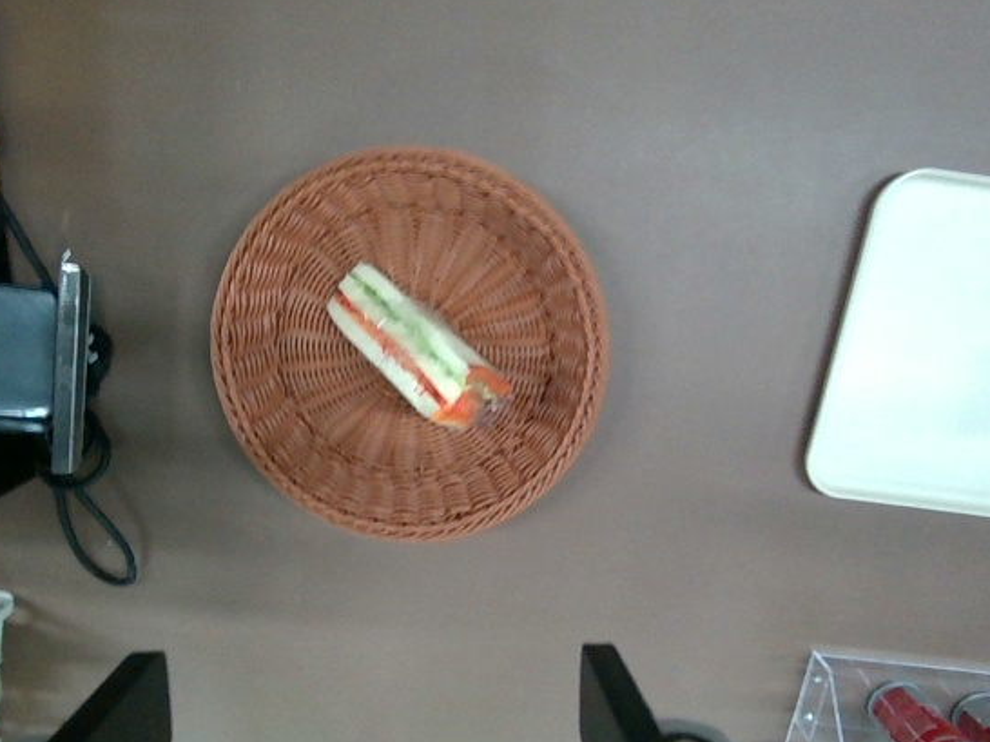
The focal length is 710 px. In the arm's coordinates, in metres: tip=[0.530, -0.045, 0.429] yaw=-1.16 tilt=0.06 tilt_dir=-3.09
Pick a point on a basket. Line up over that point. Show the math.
Basket: pixel (465, 238)
Going straight down, the gripper lands at: (460, 400)
Error right in the image ≈ 0.002 m
Error up in the image ≈ 0.104 m
Image right, in the arm's axes = (cos(yaw), sin(yaw)) = (cos(-1.16), sin(-1.16)) = (0.399, -0.917)
Image up, in the arm's axes = (-sin(yaw), cos(yaw)) = (0.917, 0.399)
Move = error right * image right + error up * image up = 0.002 * (0.399, -0.917) + 0.104 * (0.917, 0.399) = (0.096, 0.040) m
New position = tip + move = (0.530, -0.045) + (0.096, 0.040) = (0.626, -0.005) m
Distance to move = sqrt(0.096^2 + 0.040^2) = 0.104 m
Already lined up (within 0.02 m)? 0.104 >= 0.02, so no
